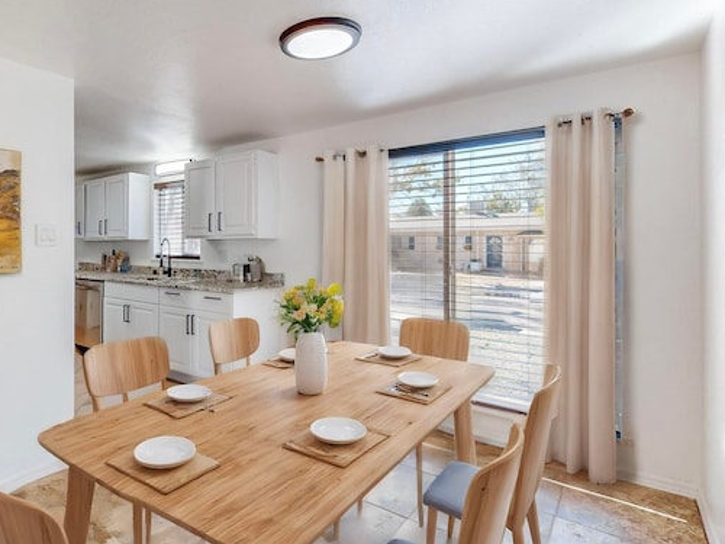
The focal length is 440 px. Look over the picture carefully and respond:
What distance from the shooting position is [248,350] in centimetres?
249

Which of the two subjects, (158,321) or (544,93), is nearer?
(544,93)

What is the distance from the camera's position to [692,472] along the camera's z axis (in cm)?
245

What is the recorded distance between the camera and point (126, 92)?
2767mm

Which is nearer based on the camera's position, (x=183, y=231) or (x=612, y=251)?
(x=612, y=251)

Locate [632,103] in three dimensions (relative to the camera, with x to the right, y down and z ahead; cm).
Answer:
(150, -94, 252)

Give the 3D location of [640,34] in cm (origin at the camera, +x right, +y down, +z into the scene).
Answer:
(131, -113, 214)

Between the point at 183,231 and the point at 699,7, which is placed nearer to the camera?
the point at 699,7

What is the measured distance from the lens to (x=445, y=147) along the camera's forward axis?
10.3ft

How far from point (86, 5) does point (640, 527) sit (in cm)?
339

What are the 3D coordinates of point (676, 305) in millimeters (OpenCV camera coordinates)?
(1670, 176, 2449)

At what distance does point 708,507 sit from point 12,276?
12.1 feet

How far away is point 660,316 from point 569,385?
24.0 inches

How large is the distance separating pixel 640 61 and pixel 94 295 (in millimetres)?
5310

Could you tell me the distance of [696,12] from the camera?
1955mm

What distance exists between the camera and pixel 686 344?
2431mm

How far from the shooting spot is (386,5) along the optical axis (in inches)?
71.7

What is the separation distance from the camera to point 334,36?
78.9 inches

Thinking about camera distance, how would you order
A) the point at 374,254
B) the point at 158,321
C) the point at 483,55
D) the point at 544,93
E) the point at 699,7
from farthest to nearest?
the point at 158,321
the point at 374,254
the point at 544,93
the point at 483,55
the point at 699,7

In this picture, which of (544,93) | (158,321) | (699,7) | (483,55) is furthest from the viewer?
(158,321)

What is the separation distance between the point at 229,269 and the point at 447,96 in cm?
274

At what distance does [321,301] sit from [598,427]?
1839mm

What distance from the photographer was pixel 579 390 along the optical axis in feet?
8.66
